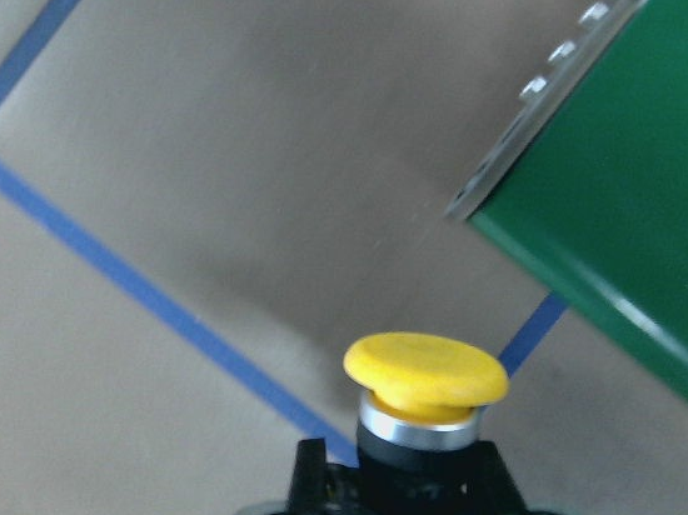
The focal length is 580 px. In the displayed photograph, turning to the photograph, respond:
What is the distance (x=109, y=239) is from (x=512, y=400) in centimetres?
18.3

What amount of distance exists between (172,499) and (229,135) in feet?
0.52

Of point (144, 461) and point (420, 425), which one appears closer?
point (420, 425)

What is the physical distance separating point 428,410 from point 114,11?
206mm

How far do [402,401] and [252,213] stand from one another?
5.27 inches

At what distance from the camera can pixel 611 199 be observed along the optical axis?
0.17 meters

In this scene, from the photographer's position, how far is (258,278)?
0.803 ft

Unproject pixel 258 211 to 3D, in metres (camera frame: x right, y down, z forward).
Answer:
(-0.036, -0.019, 0.243)

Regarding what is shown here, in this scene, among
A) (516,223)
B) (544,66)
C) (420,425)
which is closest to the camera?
(420,425)

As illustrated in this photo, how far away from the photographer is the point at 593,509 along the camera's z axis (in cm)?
24.9

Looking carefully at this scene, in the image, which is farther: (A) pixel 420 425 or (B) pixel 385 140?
(B) pixel 385 140

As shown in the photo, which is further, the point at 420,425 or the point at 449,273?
the point at 449,273

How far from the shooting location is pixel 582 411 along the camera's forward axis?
0.24 m

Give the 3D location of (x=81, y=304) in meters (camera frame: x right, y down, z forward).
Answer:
(-0.110, 0.020, 0.246)

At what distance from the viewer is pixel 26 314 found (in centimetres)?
24.6

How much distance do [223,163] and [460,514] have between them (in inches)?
6.49

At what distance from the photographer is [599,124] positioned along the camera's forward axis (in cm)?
17.2

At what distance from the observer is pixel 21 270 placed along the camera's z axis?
0.24m

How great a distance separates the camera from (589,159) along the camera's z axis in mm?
173

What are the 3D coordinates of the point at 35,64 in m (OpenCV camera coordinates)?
(-0.126, -0.079, 0.240)

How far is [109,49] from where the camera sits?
23.9 cm

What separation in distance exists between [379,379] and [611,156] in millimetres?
102

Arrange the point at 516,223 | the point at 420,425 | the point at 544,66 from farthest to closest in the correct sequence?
the point at 544,66 → the point at 516,223 → the point at 420,425
